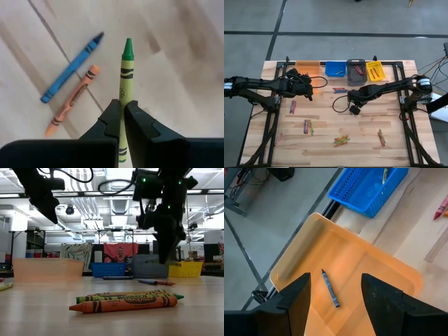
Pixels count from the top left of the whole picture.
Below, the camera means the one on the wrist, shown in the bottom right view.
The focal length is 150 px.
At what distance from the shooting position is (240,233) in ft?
7.84

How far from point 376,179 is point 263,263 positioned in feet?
5.93

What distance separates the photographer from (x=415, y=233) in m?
0.28

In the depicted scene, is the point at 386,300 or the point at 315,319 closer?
the point at 386,300

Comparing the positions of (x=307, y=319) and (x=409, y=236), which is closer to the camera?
(x=409, y=236)

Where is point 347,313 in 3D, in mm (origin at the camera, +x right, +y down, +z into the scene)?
(21, 118, 291)

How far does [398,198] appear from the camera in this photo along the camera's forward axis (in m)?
0.32

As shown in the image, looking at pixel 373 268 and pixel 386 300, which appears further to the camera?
pixel 373 268

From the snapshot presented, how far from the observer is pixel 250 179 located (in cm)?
271.5

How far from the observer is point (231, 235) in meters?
2.54

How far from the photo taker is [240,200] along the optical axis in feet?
9.25

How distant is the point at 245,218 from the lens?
247.0 centimetres

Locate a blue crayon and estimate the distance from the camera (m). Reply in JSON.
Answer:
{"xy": [330, 288], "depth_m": 0.318}

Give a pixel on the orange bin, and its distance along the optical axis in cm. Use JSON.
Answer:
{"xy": [349, 270], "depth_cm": 31.8}

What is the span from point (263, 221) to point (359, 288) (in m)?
2.24

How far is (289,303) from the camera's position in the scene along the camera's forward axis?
0.06m

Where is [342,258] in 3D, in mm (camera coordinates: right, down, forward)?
(13, 15, 334)

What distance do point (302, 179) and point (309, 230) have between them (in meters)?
1.94

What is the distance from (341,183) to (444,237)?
0.23m
